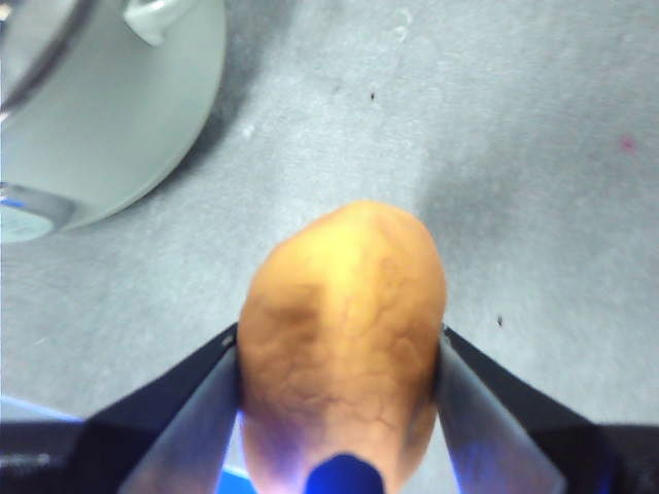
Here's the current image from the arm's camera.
Q: Need to know the nearer one: the point at <3, 132> or the point at <587, 372>.
A: the point at <3, 132>
Q: I want to know how far the potato @ <345, 345> is from the camera. I need it in centimetres.
A: around 9.6 centimetres
Q: What's the range from the camera to the point at <310, 27> (centimetres)?
A: around 31.9 centimetres
Q: Depth estimate for the point at <431, 339>, please. I need it in centimetres.
A: around 11.2 centimetres
